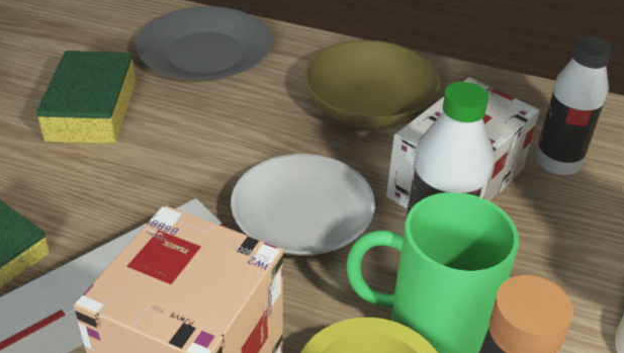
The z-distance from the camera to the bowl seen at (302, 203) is 66.5 centimetres.
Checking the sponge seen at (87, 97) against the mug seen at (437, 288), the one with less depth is the mug.
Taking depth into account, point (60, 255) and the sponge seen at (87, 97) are 16.8 centimetres apart.
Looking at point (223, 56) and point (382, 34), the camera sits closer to point (223, 56).
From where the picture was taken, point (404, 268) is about 51.0 centimetres away.
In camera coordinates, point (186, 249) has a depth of 37.9 centimetres.
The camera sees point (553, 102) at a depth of 67.6 centimetres.
